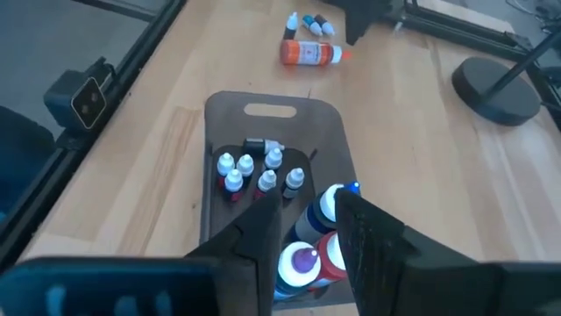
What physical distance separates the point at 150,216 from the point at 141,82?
0.636ft

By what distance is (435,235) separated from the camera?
34.8 centimetres

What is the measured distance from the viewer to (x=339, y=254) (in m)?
0.200

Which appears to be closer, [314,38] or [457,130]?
[457,130]

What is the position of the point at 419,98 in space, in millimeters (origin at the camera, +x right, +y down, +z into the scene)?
(242, -104, 496)

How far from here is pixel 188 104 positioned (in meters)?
0.374

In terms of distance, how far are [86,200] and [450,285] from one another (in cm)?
31.3

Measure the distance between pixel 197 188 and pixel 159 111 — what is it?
0.117 metres

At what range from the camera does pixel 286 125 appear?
1.088ft

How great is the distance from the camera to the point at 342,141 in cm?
29.2

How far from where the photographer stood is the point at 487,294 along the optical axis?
1.50 inches

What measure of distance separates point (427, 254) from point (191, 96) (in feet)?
1.216

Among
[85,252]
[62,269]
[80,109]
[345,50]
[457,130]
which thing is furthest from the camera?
[345,50]

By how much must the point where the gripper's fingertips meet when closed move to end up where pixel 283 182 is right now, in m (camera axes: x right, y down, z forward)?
(-0.007, 0.007, 0.208)

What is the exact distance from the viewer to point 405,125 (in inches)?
17.72

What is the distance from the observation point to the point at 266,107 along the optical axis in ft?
1.046

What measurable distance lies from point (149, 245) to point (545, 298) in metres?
0.284

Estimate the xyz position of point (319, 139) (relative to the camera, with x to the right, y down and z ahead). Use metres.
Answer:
(0.046, -0.023, 0.333)

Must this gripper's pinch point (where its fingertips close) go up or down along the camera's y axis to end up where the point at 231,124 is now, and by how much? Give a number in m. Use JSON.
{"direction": "up", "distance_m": 0.057}

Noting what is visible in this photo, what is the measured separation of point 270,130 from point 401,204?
0.625ft

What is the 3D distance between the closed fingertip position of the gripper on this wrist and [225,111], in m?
0.217

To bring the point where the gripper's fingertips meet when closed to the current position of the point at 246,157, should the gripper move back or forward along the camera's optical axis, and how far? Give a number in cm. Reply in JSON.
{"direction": "forward", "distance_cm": 17.7}

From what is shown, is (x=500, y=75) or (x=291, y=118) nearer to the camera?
(x=291, y=118)

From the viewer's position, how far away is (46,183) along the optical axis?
0.273 m

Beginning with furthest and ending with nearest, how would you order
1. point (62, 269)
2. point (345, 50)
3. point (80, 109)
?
point (345, 50)
point (80, 109)
point (62, 269)

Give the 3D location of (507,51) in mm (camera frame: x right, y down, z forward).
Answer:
(505, -238, 631)

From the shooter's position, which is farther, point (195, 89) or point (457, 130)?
point (457, 130)
